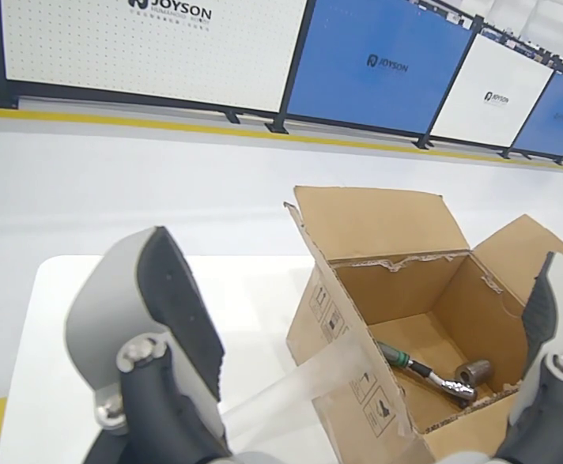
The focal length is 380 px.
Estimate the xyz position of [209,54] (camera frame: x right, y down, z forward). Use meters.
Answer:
(-0.416, -1.032, 2.304)

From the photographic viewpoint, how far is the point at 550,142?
394.8 cm

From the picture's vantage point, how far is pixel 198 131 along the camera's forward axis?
2.42m

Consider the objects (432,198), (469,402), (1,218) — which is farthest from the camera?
(1,218)

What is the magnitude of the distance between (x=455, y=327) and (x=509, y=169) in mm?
3620

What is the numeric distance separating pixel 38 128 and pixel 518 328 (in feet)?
7.31

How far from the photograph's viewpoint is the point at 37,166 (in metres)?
1.79

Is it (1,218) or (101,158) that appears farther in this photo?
(101,158)

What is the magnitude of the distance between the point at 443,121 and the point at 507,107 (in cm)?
77.3

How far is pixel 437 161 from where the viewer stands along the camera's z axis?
3129mm

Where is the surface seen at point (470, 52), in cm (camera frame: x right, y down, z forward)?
(150.3, -146.8, 283.3)

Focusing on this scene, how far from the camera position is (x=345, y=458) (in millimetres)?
429

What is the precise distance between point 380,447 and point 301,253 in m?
1.39

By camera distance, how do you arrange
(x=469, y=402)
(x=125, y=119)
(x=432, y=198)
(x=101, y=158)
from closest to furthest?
(x=469, y=402) → (x=432, y=198) → (x=101, y=158) → (x=125, y=119)

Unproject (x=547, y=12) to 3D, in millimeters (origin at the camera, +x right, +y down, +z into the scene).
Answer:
(3978, -3394, 5021)

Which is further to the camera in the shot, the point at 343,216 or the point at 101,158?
the point at 101,158

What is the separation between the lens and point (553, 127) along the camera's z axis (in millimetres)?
3772

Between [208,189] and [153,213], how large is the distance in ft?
1.08

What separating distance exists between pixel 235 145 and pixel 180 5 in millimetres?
770

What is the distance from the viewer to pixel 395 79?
280.4 cm

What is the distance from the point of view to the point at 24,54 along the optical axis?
2013 mm

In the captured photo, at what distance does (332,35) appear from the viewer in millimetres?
2455

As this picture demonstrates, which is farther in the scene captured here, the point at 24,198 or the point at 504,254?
the point at 24,198
